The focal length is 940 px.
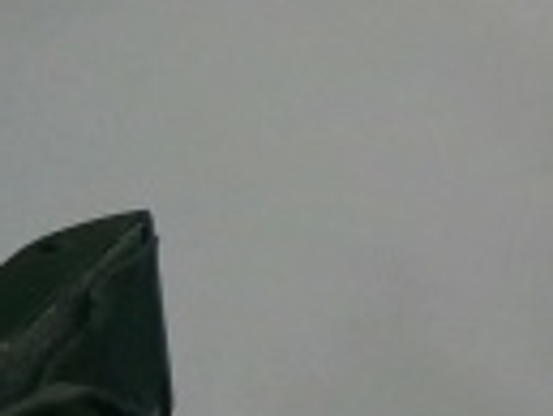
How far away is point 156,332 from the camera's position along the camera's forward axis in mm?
96

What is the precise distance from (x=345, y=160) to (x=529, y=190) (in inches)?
1.73

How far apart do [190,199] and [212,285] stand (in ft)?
0.087

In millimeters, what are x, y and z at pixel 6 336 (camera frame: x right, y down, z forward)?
(-19, 10, 75)

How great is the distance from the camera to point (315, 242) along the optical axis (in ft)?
0.657

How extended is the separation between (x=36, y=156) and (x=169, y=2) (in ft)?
0.194

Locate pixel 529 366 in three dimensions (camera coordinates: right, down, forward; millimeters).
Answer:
(46, 29, 165)

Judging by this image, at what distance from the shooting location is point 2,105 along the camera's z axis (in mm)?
263

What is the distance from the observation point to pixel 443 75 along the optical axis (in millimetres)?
220

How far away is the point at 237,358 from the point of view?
0.188 m

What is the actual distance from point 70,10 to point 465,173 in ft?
0.450

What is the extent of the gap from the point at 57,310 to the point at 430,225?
12.3 centimetres

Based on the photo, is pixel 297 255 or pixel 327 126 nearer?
pixel 297 255

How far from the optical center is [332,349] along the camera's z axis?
18.2 centimetres

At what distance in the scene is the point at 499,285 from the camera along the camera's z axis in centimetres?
17.8

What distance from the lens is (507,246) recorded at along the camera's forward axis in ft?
0.600

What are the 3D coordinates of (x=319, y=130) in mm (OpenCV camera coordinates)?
(11, -18, 221)

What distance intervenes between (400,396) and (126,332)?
0.299 feet

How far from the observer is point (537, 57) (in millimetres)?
214
